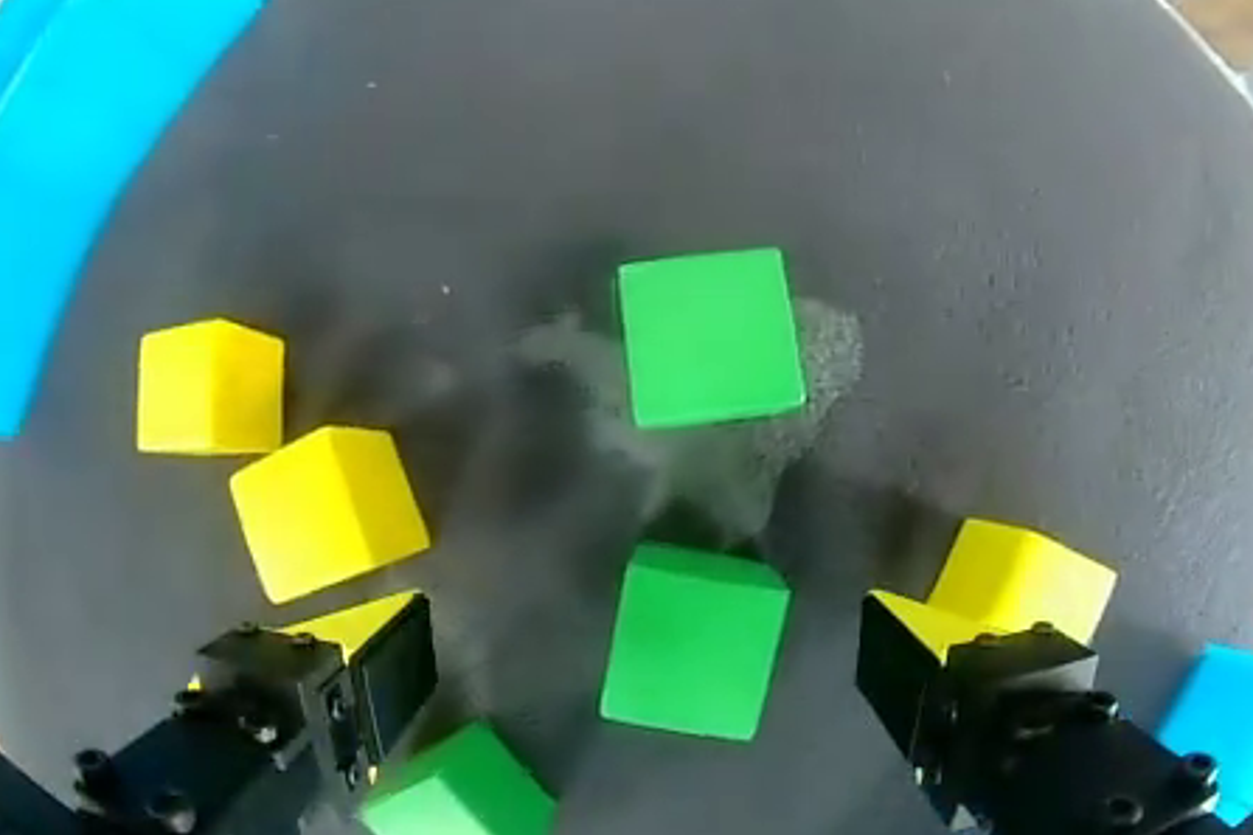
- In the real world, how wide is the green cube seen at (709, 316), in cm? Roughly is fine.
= 3
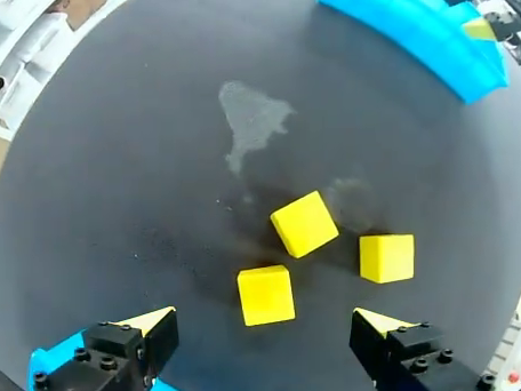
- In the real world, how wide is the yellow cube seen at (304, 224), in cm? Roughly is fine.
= 3
